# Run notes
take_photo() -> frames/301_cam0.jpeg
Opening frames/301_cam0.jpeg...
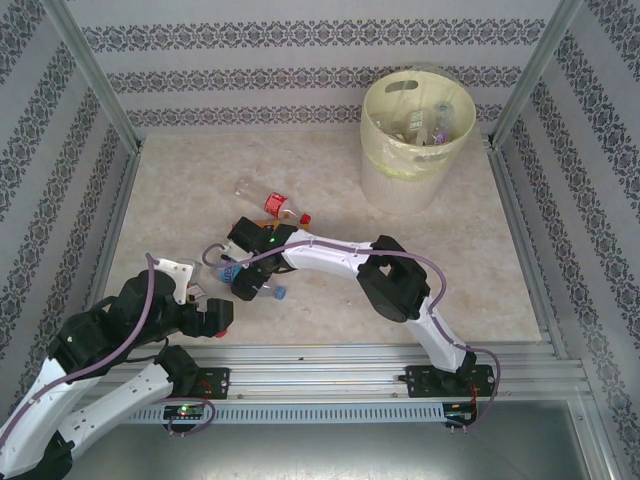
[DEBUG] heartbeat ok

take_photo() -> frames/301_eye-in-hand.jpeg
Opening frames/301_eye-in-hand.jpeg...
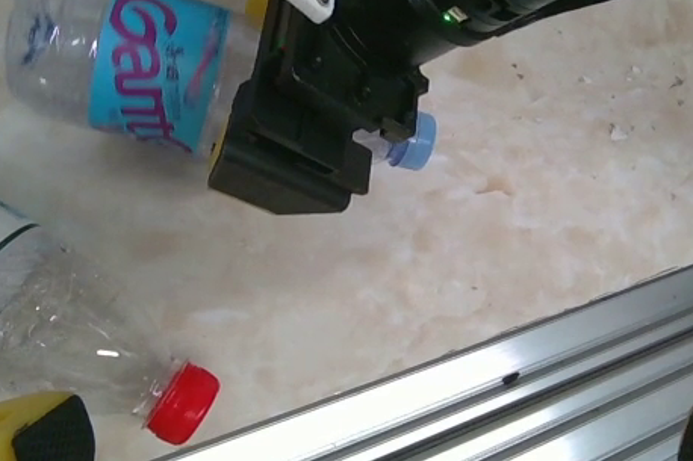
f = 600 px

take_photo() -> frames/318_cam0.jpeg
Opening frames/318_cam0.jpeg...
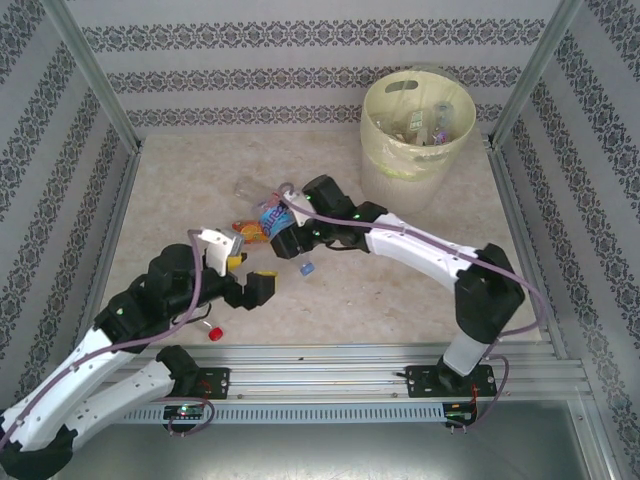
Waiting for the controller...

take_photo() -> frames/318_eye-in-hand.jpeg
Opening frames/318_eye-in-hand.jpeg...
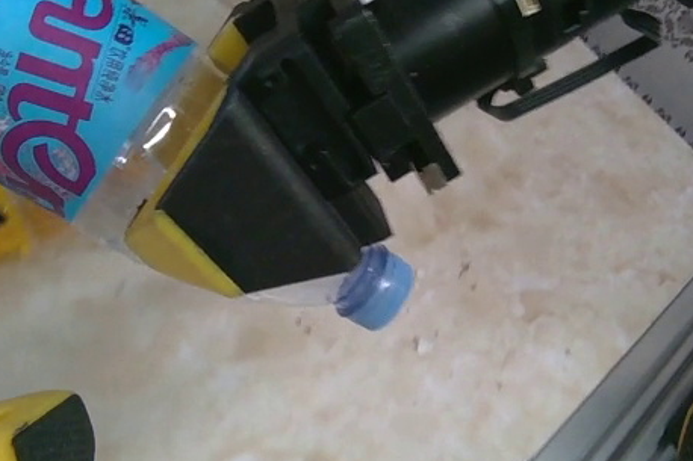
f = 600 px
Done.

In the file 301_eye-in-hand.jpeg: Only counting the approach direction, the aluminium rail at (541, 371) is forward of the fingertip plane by 8.0 in.
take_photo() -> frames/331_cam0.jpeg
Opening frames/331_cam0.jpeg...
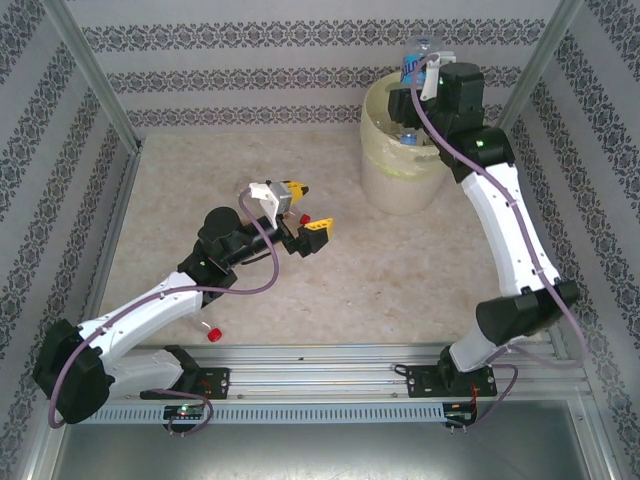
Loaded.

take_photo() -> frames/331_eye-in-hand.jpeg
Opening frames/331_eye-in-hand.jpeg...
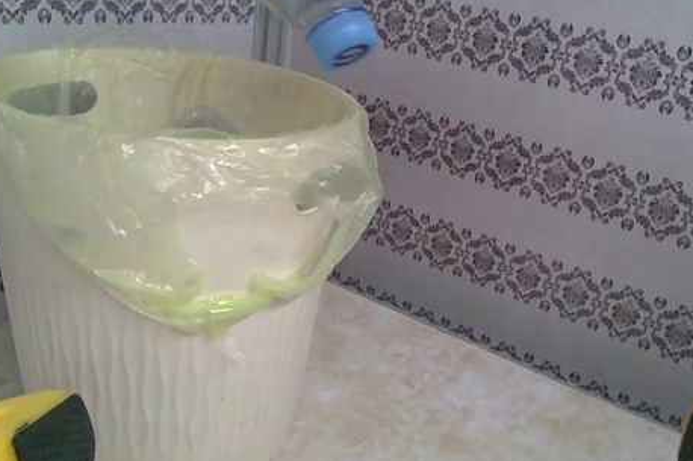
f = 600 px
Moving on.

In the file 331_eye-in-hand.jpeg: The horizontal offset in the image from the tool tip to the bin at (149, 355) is 5.8 in to the left.
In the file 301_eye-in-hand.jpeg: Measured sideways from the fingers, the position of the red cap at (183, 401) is 3.3 in to the left.
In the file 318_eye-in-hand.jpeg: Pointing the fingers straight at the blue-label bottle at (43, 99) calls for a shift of 3.8 in to the left and 1.1 in up.
